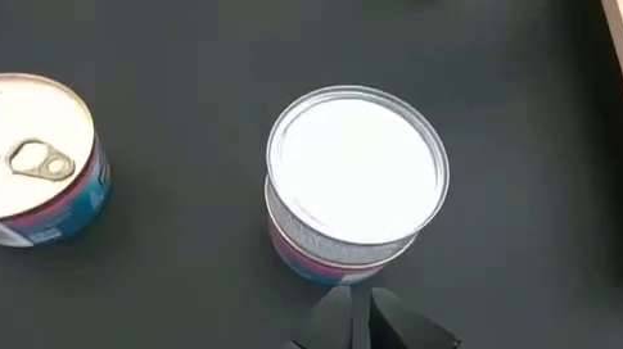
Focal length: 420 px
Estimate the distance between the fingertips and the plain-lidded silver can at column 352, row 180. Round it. 9 cm.
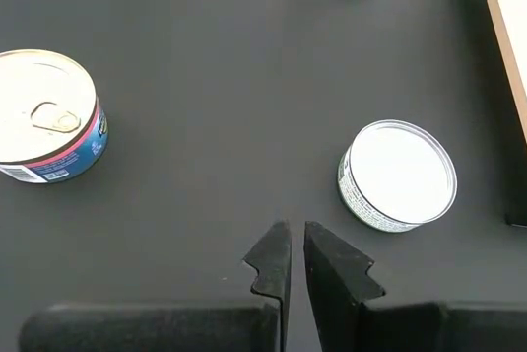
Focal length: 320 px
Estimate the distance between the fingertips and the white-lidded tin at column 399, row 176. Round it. 16 cm.
